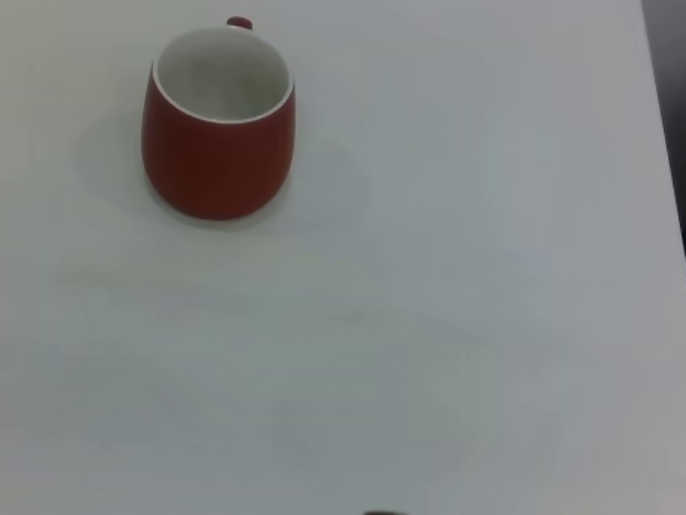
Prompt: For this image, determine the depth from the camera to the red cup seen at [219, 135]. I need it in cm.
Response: about 50.8 cm

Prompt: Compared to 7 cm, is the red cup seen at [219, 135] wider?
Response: yes

